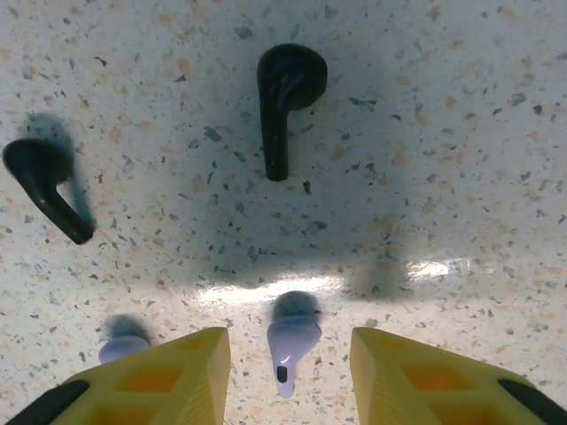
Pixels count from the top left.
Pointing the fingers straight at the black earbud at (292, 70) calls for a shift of zero centimetres right and seven centimetres up.
